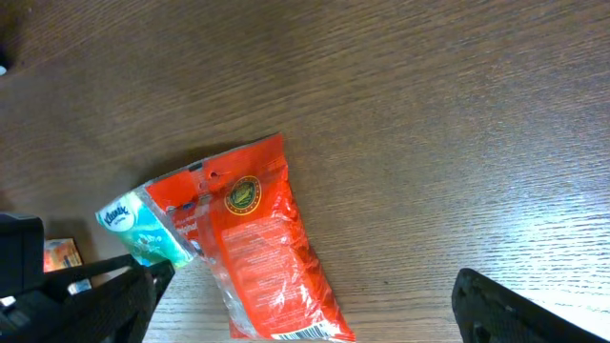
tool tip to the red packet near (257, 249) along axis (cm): 9.6
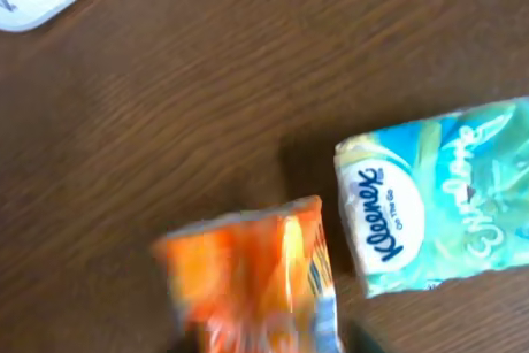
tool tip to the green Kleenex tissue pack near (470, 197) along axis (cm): 3.9
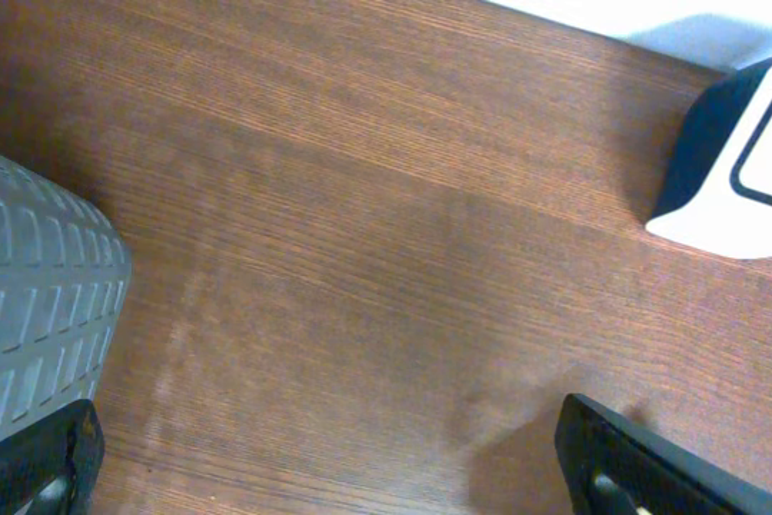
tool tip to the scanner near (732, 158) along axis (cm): 22.5
